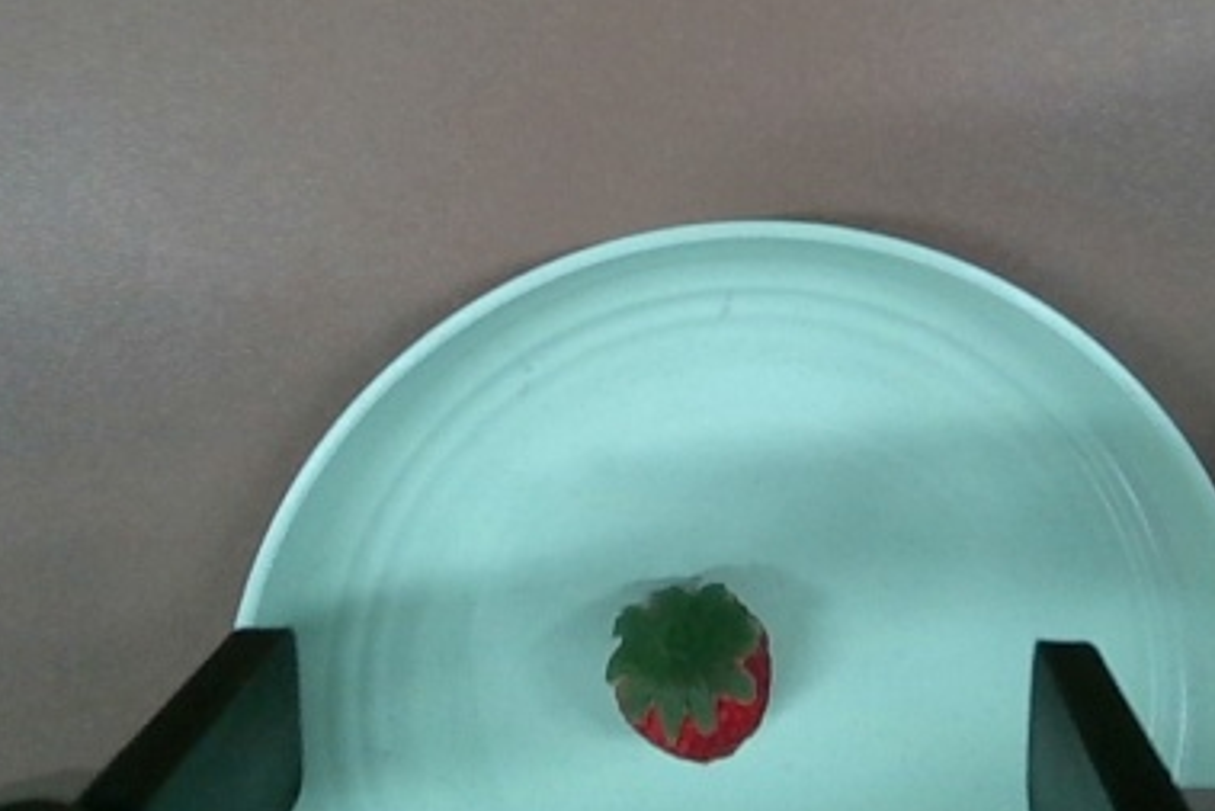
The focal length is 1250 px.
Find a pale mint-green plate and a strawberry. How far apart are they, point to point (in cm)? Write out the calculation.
Pale mint-green plate: at (822, 418), depth: about 25.2 cm
Strawberry: at (687, 671), depth: about 22.9 cm
Gap across the image: about 5.1 cm
Depth gap = 25.2 - 22.9 = 2.3 cm
Total distance = sqrt(gap across the image^2 + depth gap^2) = sqrt(5.1^2 + 2.3^2) = 5.6 cm
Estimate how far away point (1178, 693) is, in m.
0.25
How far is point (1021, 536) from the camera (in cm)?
25.4
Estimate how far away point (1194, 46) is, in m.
0.26
